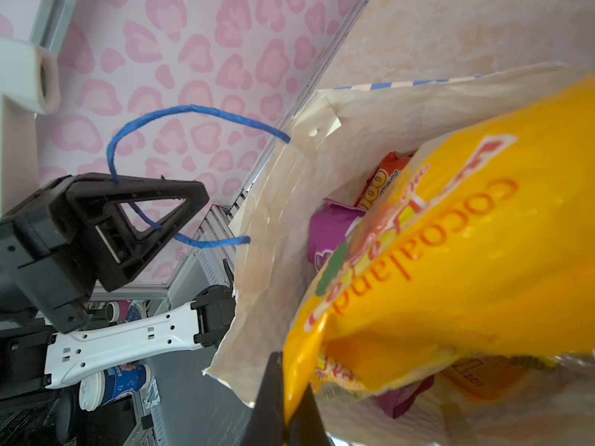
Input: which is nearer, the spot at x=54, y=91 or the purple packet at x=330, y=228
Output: The spot at x=54, y=91
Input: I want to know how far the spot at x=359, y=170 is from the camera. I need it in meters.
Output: 0.293 m
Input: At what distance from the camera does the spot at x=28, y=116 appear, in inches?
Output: 5.1 in
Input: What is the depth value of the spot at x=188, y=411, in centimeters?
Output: 56.2 cm
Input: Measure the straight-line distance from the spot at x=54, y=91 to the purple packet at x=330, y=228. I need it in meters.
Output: 0.214 m
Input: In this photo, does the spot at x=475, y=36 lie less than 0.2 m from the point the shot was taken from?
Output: Nope
